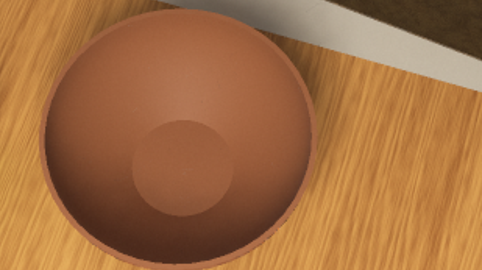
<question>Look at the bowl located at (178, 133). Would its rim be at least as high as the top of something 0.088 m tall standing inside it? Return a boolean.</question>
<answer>false</answer>
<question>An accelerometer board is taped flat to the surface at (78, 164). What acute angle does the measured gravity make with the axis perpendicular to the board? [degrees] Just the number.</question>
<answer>50</answer>
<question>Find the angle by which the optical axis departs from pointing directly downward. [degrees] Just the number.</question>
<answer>21</answer>
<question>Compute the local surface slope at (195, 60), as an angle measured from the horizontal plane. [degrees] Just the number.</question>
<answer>50</answer>
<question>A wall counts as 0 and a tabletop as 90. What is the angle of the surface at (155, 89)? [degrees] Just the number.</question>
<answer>50</answer>
